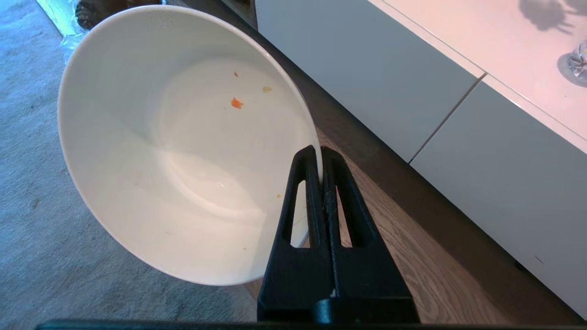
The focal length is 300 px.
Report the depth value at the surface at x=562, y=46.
Its depth is about 17.3 in.
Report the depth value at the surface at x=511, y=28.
Its depth is about 17.9 in.
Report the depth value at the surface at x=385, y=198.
Its depth is about 30.4 in.
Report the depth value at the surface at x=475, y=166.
Its depth is about 20.8 in.
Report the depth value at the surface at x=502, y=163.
Its depth is about 18.8 in.
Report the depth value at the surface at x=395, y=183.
Its depth is about 31.0 in.
